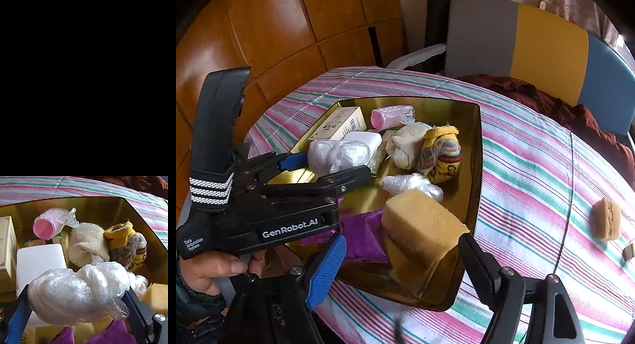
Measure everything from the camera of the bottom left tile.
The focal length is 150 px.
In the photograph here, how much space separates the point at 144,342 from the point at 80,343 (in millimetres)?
109

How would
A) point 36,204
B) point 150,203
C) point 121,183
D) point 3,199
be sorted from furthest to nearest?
point 121,183 > point 150,203 > point 3,199 > point 36,204

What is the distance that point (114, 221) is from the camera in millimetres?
289

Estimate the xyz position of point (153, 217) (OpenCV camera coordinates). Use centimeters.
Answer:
(17.5, -10.3, 33.5)

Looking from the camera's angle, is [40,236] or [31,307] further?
[40,236]

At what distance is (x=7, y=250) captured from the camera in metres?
0.15

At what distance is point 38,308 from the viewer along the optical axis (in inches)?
3.50

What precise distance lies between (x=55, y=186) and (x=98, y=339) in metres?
0.36

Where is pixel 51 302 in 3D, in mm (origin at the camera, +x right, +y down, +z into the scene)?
(-19, 26, 87)

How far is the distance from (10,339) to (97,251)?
0.14m

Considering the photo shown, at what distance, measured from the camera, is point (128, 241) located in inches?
7.38

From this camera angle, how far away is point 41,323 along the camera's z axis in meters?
0.12

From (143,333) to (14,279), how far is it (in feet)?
0.49

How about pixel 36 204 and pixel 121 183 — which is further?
pixel 121 183

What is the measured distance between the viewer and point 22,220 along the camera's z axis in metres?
0.24

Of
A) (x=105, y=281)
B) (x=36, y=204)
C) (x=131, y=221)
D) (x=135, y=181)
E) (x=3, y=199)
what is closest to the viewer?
(x=105, y=281)

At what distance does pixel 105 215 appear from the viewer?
0.28 m

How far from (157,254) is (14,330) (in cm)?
20.7

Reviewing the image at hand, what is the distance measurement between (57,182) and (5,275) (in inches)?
12.88

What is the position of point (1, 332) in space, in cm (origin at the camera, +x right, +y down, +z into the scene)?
(-4.3, 4.0, 6.5)

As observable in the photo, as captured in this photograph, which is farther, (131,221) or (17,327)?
(131,221)

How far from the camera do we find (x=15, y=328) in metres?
0.07

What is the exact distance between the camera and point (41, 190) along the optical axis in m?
0.34
